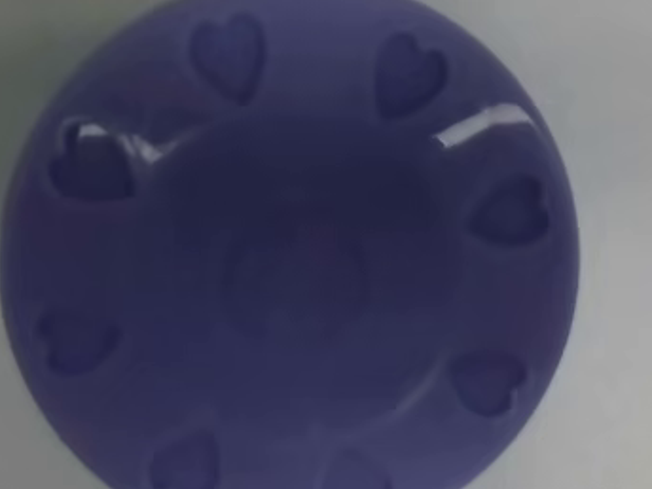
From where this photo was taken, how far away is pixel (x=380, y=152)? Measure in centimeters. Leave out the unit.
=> 14.6
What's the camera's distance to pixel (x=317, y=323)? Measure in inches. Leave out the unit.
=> 5.9
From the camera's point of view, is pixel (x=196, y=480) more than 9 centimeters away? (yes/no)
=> Yes
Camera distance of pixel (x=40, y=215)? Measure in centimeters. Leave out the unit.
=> 14.5
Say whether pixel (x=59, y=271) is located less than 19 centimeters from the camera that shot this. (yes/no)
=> Yes
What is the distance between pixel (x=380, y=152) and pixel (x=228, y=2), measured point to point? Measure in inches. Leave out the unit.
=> 1.1
